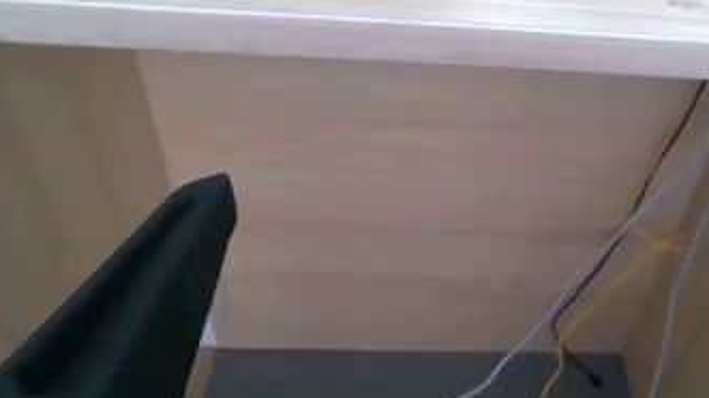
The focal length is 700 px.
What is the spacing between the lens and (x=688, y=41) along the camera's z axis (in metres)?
0.28

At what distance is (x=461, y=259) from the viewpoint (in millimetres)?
1060

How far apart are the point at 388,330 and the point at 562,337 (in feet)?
0.98

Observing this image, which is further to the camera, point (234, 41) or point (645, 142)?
point (645, 142)

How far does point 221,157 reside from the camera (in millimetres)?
935

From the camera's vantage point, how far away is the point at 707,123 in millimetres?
841

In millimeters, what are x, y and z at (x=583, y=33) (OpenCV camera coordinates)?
(92, -67, 279)

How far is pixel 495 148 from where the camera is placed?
0.90 meters

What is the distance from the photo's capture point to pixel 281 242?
1.05m

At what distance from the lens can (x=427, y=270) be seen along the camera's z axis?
1.08 m

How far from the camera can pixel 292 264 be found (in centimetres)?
108.7

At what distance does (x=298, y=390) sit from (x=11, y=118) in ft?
2.37

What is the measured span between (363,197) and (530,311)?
371 mm

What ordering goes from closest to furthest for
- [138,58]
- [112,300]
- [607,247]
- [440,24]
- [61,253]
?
[112,300], [440,24], [61,253], [138,58], [607,247]

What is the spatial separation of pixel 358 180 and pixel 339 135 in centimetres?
8.1

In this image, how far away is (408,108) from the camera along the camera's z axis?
868 millimetres

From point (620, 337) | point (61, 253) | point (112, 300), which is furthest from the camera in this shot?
point (620, 337)

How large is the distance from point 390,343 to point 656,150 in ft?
1.88

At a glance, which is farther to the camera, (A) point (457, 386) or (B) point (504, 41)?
(A) point (457, 386)

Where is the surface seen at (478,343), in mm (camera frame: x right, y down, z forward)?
(216, 254, 1217)

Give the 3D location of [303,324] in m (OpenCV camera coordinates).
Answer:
(-0.085, 0.211, 1.200)

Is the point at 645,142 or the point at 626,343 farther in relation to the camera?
the point at 626,343

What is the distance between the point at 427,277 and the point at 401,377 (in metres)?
0.20
